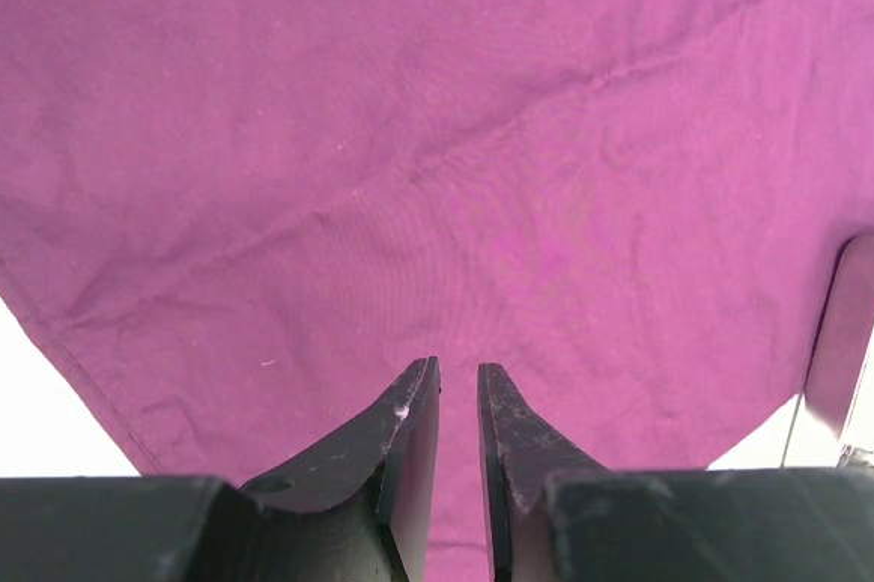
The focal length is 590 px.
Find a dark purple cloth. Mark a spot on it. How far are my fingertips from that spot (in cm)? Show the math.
Where the fingertips would meet: pixel (456, 370), depth ~ 14.9 cm
Dark purple cloth: pixel (300, 166), depth ~ 28.7 cm
Forward = object depth - fingertip depth = 28.7 - 14.9 = 13.8 cm
Right of the fingertips ~ -8.2 cm
Down from the fingertips ~ -8.5 cm
Total distance = sqrt(forward**2 + right**2 + down**2) = sqrt(13.8**2 + (-8.2)**2 + (-8.5)**2) = 18.2 cm
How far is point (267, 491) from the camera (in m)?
0.072
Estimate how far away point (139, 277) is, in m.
0.269
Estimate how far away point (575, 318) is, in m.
0.374
